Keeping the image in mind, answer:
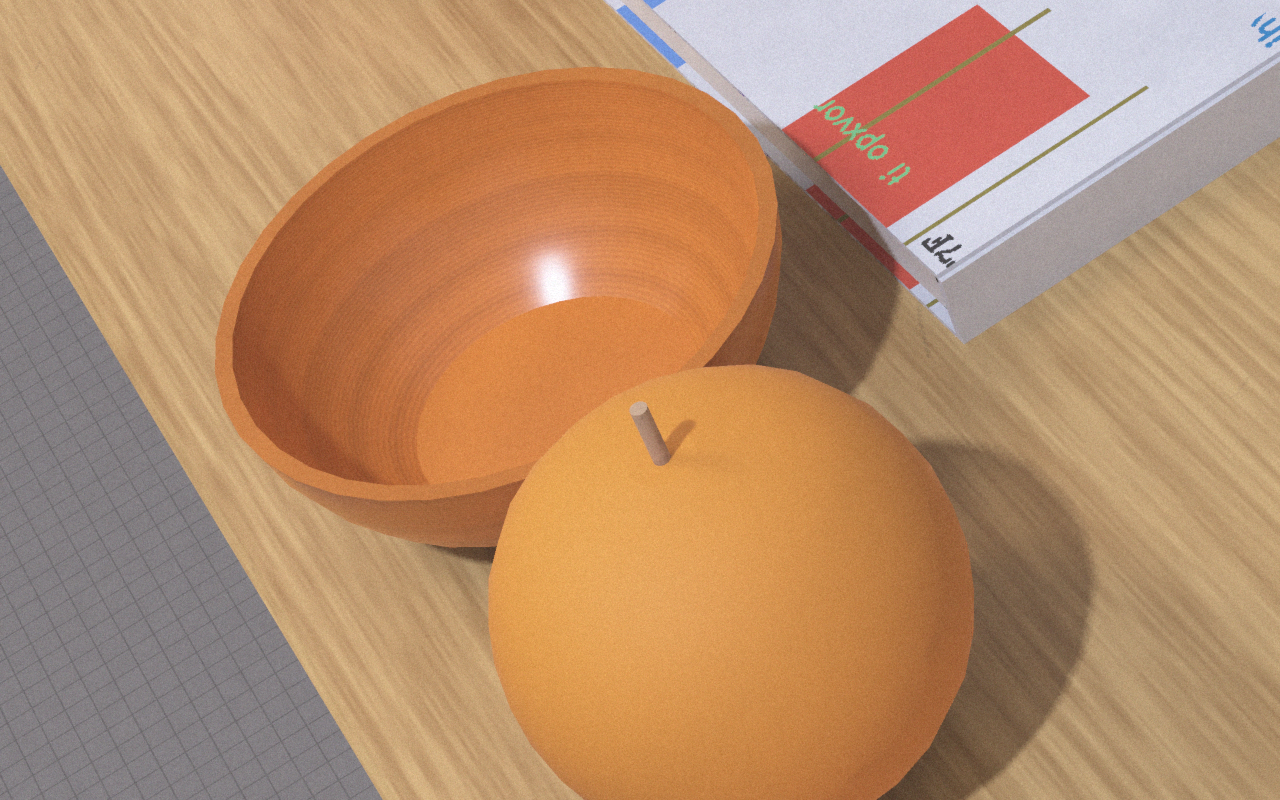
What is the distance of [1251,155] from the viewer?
548mm

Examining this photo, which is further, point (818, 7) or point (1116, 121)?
point (818, 7)

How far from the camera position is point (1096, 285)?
540 mm

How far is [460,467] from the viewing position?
21.72 inches

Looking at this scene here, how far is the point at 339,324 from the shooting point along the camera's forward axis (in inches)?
22.22

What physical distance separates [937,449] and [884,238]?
45 millimetres

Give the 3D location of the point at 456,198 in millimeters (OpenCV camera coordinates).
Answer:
(-31, -34, 572)

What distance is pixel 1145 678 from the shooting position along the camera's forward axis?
483 mm

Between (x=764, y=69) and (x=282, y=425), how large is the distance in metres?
0.105

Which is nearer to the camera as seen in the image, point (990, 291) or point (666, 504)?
point (666, 504)

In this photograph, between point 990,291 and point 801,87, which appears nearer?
point 990,291

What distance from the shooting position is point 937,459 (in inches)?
20.67

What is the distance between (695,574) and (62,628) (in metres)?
1.516

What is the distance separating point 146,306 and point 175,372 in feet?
0.068

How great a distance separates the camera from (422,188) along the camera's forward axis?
570 mm

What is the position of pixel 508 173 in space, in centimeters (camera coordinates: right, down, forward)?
(-2.2, -3.8, 57.1)

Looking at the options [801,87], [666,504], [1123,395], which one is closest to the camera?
[666,504]

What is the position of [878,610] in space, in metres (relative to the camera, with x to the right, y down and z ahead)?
(0.031, 0.028, 0.447)

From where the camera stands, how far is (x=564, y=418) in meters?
0.552

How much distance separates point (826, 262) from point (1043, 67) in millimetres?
48

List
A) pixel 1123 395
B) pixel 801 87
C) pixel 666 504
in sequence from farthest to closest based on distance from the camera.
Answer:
pixel 801 87 > pixel 1123 395 > pixel 666 504

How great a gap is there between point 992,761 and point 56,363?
1652 mm

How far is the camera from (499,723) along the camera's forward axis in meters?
0.517
